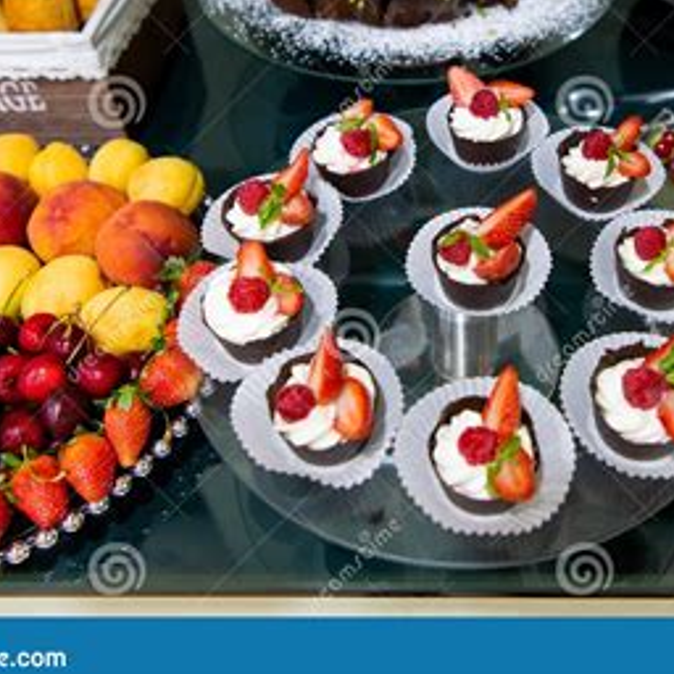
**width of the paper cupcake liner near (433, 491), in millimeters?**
Roughly 80 mm.

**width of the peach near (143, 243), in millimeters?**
Roughly 51 mm.

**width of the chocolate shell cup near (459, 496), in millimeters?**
Roughly 51 mm.

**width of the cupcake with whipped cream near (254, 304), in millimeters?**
Roughly 49 mm.

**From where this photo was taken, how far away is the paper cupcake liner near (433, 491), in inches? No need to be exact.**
Roughly 22 in.

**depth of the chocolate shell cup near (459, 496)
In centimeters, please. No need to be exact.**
Roughly 54 cm.

